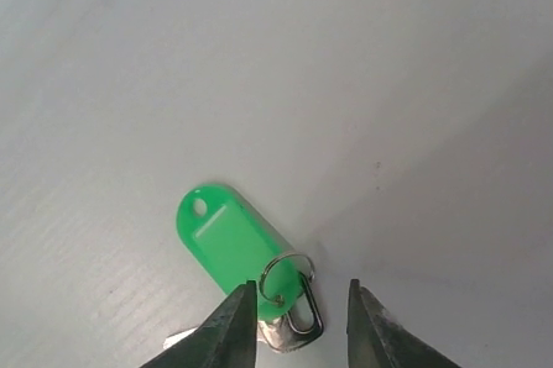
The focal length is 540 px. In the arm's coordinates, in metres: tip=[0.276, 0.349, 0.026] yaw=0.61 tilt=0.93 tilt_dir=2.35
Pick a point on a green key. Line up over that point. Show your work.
Green key: at (227, 236)
Spot straight below the gripper: (311, 292)
Error right in the picture ≈ -0.026 m
Error up in the picture ≈ 0.017 m
Picture right, in the arm's axes = (cos(yaw), sin(yaw)) = (cos(0.61), sin(0.61)) = (0.820, 0.573)
Picture up, in the arm's axes = (-sin(yaw), cos(yaw)) = (-0.573, 0.820)
Move = error right · picture right + error up · picture up = -0.026 · (0.820, 0.573) + 0.017 · (-0.573, 0.820) = (-0.031, -0.001) m
Target = tip + move = (0.276, 0.349) + (-0.031, -0.001) = (0.245, 0.348) m
Distance to move = √((-0.031)² + (-0.001)²) = 0.031 m
Lined up already (within 0.02 m)? 0.031 ≥ 0.02, so no
